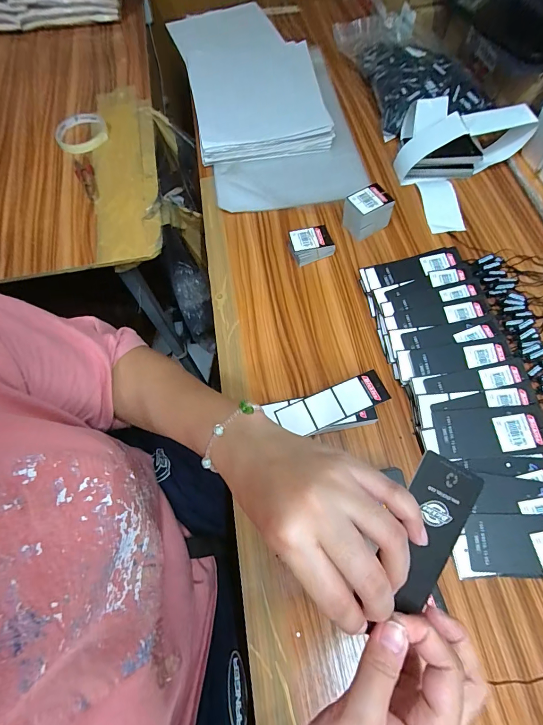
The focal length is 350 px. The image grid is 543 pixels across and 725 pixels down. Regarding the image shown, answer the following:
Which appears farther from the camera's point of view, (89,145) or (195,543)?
(89,145)

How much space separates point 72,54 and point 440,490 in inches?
43.47

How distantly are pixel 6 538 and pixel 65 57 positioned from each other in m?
1.034

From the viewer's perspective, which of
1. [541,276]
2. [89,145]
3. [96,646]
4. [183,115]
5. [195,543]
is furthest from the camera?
[183,115]

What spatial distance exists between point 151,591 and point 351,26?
2.961 feet

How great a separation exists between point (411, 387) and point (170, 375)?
254mm

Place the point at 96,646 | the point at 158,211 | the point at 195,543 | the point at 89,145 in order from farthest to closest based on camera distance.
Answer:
the point at 89,145 > the point at 158,211 > the point at 195,543 > the point at 96,646

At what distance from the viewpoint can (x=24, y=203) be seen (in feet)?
1.756

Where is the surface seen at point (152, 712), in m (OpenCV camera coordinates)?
(-0.074, 0.216, 0.213)

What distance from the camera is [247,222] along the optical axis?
1.654ft

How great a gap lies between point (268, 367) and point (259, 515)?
243 millimetres

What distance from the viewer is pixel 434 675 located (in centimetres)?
17.7

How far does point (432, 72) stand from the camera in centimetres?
53.8

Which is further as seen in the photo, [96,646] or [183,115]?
[183,115]

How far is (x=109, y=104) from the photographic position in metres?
0.615

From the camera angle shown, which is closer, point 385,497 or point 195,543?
point 385,497

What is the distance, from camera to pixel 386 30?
64.5 cm

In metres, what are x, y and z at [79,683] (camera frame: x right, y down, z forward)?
(-0.105, 0.175, 0.188)

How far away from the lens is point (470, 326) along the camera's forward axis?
39.5 cm

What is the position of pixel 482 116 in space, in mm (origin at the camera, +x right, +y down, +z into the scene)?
(293, -340, 479)

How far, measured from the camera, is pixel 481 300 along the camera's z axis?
408mm

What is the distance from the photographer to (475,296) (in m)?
0.410

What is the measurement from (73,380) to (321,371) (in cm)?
25.4
